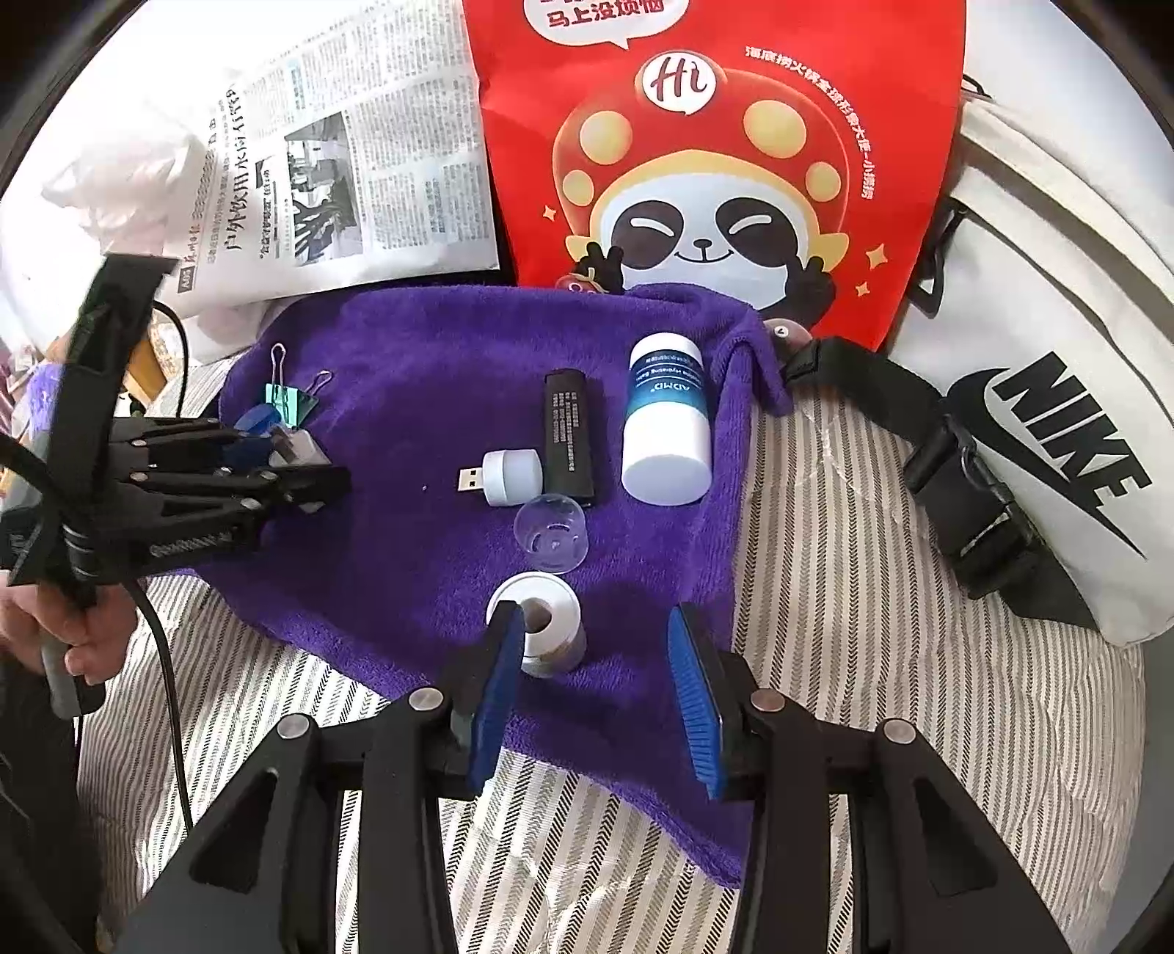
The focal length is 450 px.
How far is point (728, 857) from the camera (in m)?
0.100
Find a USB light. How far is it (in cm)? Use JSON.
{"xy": [507, 478], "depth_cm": 17.9}
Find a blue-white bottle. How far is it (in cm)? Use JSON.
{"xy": [668, 430], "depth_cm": 16.8}
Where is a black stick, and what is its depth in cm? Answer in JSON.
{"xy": [569, 437], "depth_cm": 19.9}
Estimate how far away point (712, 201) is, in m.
0.176
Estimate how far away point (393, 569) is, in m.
0.182
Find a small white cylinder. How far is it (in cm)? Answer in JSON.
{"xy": [540, 624], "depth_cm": 13.6}
